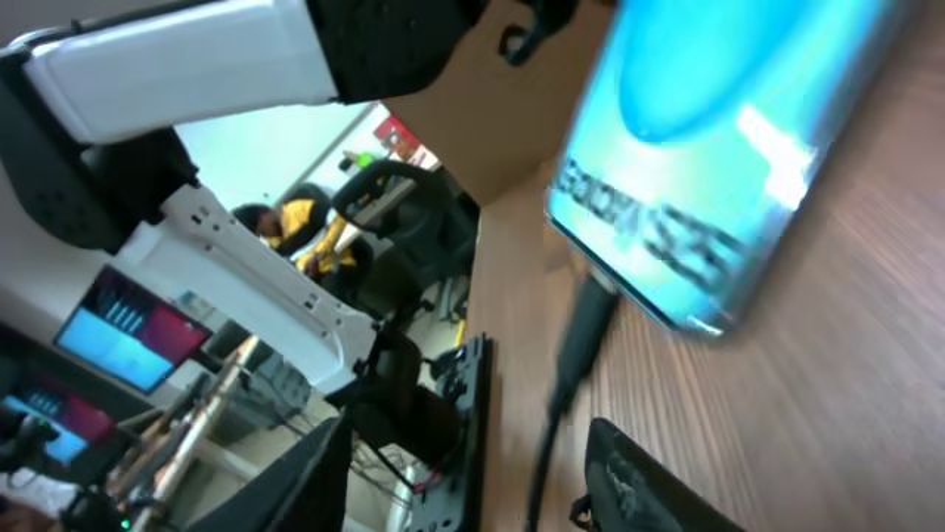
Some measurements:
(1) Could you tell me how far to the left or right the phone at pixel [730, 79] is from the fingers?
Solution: That's 4.0 cm right.
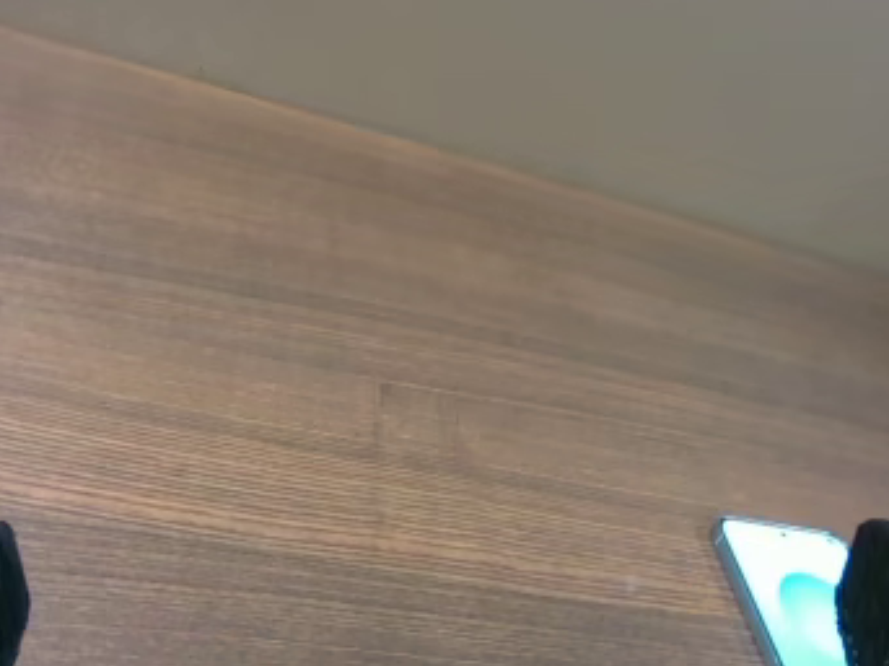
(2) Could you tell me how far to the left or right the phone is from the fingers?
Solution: That's 15.3 cm right.
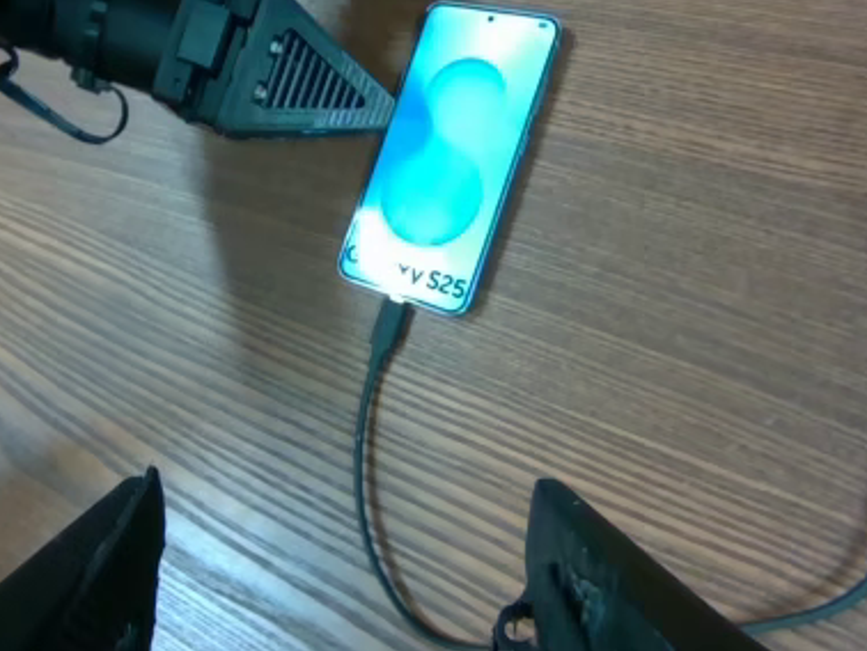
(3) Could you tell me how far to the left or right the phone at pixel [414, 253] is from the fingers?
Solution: That's 3.1 cm right.
